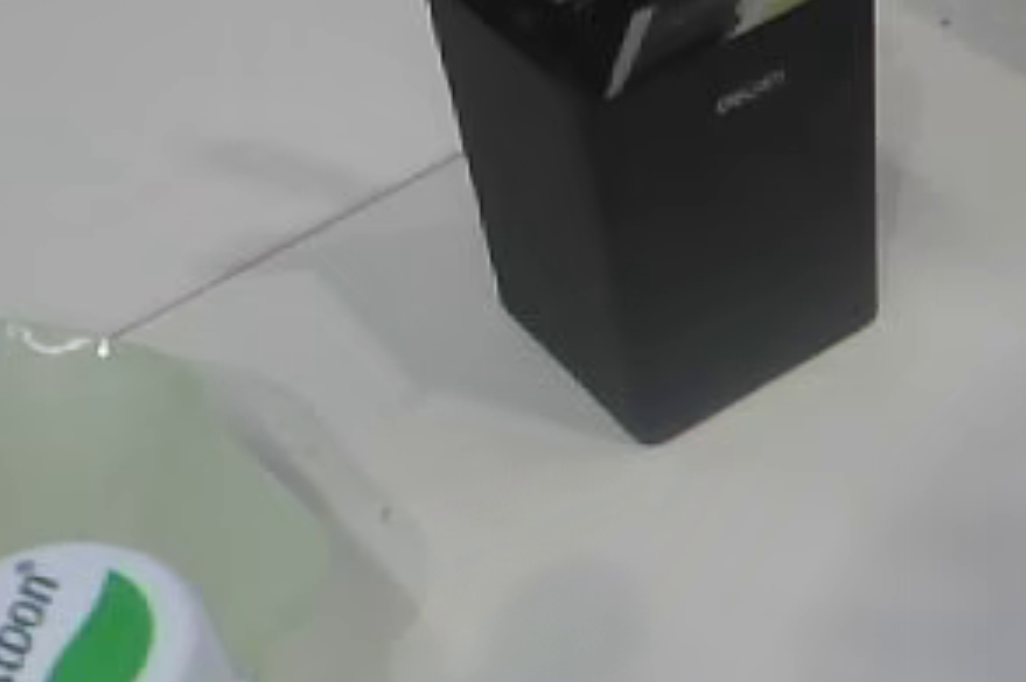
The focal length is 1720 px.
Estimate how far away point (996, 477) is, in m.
0.411
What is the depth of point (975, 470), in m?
0.413
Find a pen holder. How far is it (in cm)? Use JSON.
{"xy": [677, 222], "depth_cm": 38.2}
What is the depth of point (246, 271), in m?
0.490
